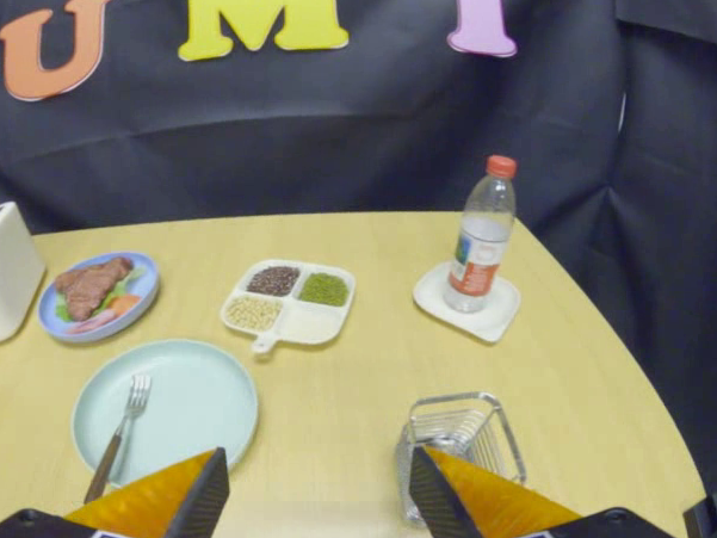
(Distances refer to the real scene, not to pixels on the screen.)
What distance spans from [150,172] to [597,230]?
3.759 feet

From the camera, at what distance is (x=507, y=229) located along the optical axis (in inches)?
16.71

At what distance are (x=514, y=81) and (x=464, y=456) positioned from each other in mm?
856

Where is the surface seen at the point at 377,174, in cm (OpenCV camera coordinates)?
(4.5, -24.7, 85.4)

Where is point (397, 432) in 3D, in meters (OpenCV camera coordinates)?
(0.041, 0.181, 0.341)

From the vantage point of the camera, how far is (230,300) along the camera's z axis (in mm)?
491

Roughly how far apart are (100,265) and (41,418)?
0.30 meters

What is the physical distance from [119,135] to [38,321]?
0.51m

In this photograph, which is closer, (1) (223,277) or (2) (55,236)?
(1) (223,277)

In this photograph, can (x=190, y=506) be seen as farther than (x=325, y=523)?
No

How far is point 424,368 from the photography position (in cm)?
41.8

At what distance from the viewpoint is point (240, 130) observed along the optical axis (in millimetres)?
756

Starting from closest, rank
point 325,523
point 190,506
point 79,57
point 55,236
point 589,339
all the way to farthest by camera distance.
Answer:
1. point 190,506
2. point 325,523
3. point 589,339
4. point 79,57
5. point 55,236

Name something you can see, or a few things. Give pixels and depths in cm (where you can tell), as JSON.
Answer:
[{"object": "pale green plate", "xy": [196, 395], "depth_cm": 36.1}, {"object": "water bottle", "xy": [482, 235]}, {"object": "fork", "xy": [122, 432], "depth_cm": 29.5}, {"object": "wire cutlery holder", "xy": [461, 432]}]

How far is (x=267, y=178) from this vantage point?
0.83 meters

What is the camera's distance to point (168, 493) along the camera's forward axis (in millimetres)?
90

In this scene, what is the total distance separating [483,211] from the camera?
0.42 metres

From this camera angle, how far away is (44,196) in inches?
27.54
